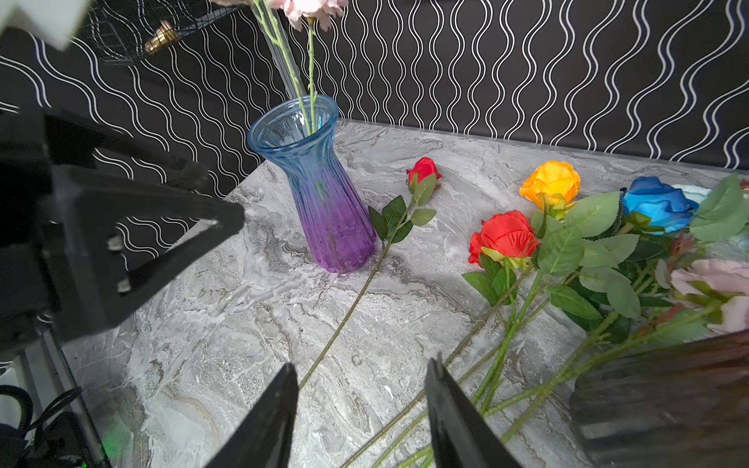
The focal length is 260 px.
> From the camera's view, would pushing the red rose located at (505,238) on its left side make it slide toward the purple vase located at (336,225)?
No.
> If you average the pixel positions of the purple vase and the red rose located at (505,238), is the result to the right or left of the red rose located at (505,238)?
Left.
